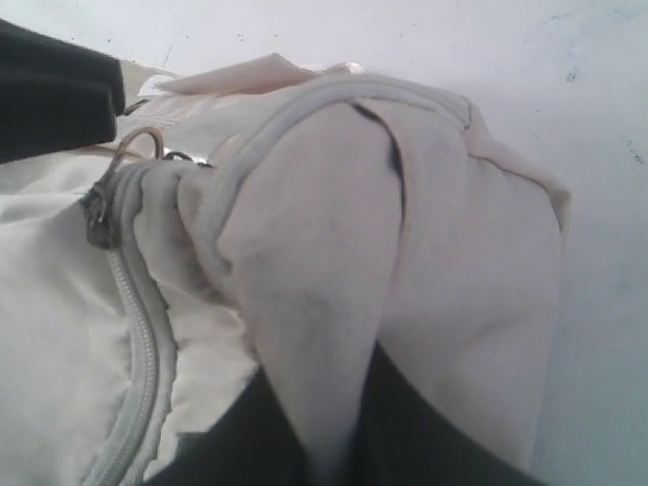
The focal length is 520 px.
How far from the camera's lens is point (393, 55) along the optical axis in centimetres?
42.0

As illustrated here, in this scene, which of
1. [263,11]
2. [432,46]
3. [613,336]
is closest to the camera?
[613,336]

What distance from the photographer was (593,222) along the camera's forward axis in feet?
0.977

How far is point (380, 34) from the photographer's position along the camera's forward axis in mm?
436

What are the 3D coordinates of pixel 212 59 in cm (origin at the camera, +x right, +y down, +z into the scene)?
(-11.5, -18.9, 53.3)

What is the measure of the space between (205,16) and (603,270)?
0.480 metres

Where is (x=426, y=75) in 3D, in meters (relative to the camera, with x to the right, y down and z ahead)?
(0.078, -0.128, 0.396)

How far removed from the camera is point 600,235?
0.294m

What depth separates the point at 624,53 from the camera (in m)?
0.329

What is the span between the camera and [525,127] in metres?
0.340

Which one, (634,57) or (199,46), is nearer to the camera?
(634,57)

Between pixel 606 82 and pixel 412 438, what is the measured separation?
328mm

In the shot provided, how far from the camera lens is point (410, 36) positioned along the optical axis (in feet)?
1.376

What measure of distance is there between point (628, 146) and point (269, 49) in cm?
32.5

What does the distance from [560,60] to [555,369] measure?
20.3 cm

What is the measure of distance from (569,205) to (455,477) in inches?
10.79

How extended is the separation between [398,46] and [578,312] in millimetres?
252

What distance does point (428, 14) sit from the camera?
0.420 metres

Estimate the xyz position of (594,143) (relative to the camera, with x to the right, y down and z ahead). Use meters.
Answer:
(0.162, -0.060, 0.316)

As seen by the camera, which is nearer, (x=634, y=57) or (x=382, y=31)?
(x=634, y=57)

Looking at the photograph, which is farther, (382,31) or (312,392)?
(382,31)

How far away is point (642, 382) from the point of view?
25.8 centimetres

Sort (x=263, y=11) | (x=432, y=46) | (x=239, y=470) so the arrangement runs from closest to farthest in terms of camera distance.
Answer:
(x=239, y=470) < (x=432, y=46) < (x=263, y=11)
